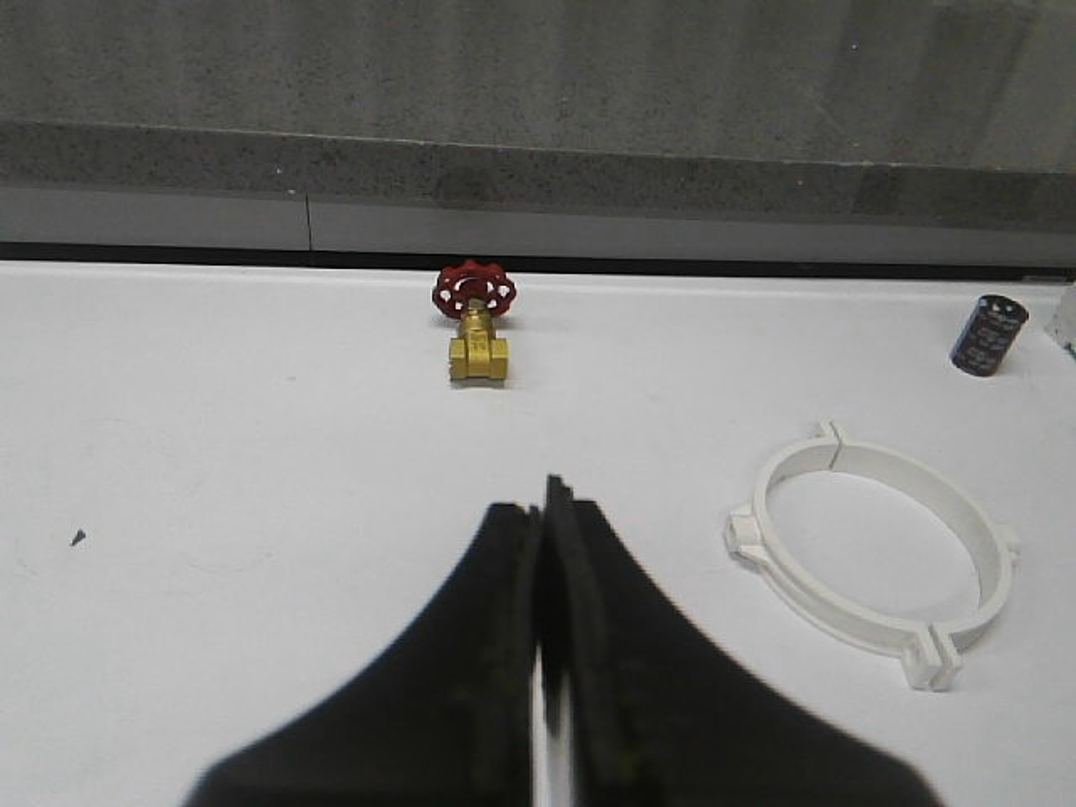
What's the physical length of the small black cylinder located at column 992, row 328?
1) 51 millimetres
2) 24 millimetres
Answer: 1
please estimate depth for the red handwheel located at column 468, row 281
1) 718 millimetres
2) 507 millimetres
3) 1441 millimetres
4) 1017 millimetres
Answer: 2
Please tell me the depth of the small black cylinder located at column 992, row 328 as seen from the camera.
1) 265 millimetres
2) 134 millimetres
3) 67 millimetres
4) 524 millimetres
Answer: 4
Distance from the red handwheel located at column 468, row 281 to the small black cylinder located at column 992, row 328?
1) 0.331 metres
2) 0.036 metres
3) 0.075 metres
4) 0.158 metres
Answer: 1
